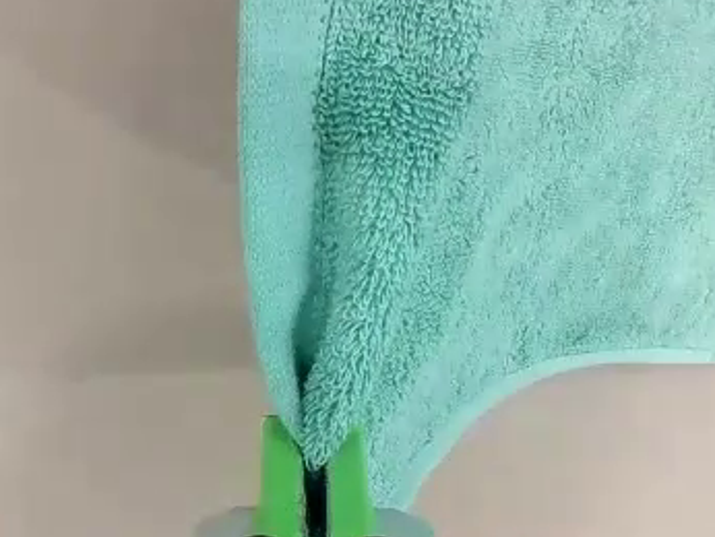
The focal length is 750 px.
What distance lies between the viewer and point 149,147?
0.240 metres

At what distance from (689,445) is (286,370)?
310 millimetres

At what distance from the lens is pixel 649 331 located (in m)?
0.324

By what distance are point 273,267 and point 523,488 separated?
0.826 feet

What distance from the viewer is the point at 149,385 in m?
0.273

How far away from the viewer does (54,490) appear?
0.280 m

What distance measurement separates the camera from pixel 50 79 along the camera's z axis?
0.732 ft

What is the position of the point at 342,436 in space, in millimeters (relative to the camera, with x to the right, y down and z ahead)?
(-3, 30, 133)

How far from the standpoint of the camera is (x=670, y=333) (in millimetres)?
329

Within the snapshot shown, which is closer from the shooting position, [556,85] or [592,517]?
[556,85]

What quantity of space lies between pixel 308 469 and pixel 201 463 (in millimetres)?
176

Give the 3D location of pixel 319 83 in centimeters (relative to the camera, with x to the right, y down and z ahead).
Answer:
(-0.7, -3.4, 13.5)

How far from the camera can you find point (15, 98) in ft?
0.729

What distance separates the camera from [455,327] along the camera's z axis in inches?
10.98

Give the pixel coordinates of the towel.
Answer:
(554, 75)

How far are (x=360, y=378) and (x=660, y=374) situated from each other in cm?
25.4

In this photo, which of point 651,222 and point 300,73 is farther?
point 651,222
